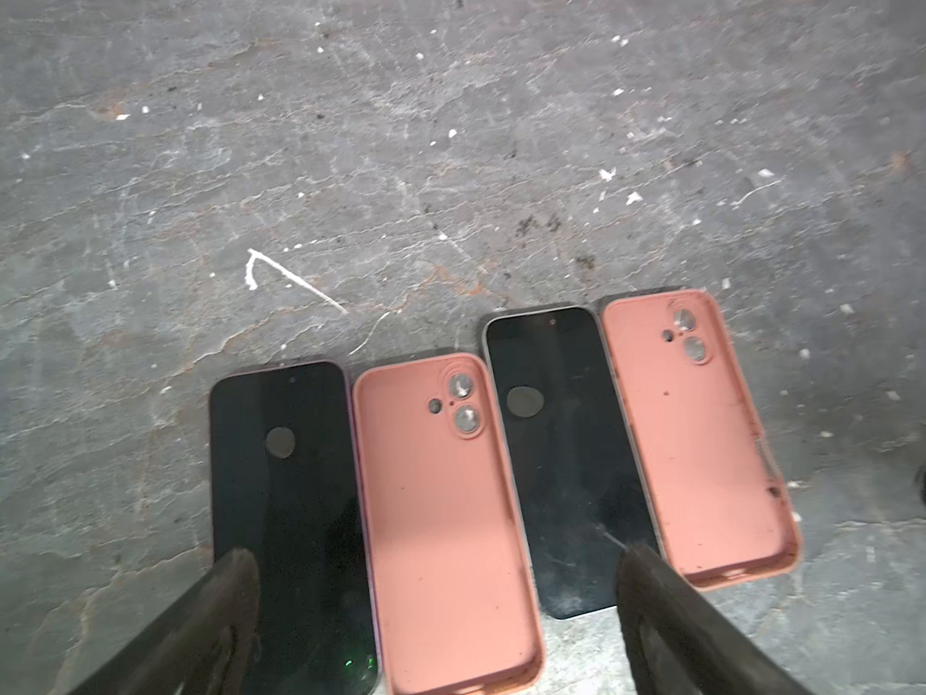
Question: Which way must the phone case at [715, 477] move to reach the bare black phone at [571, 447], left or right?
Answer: left

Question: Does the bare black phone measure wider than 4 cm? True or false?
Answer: True

